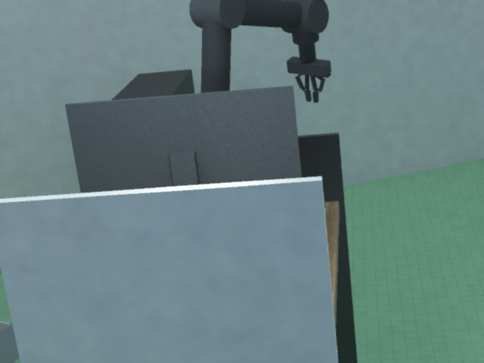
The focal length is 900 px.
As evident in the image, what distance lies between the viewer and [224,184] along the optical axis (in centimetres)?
151.6

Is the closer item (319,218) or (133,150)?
(319,218)

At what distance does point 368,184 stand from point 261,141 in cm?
306.4

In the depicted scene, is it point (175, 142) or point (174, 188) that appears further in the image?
point (175, 142)

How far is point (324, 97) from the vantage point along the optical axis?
4.825 m

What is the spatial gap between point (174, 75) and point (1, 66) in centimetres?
87.7

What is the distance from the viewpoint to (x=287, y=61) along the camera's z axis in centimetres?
249.1

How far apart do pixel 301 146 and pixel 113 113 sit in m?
0.701

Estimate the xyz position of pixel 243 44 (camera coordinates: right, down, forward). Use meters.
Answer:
(0.006, -0.705, 4.624)

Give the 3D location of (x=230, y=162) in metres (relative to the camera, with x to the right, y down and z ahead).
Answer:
(-0.026, -0.042, 2.019)

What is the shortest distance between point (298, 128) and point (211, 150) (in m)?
2.851

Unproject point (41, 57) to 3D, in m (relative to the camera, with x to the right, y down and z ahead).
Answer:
(-0.974, -0.604, 4.371)

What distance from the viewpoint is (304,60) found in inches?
96.56

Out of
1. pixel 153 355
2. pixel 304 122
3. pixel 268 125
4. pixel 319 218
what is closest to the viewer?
pixel 319 218

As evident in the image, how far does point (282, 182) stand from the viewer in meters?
1.490

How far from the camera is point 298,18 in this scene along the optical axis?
7.711 feet

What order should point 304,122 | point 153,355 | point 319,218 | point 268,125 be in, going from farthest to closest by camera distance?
point 304,122
point 268,125
point 153,355
point 319,218

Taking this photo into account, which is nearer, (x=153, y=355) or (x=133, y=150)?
(x=153, y=355)

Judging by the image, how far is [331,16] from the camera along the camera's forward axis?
471.0 centimetres

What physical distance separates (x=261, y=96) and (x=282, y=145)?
0.120 metres

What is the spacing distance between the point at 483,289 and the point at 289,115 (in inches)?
77.35

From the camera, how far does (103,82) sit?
448.7 cm

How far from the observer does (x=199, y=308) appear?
1.581m
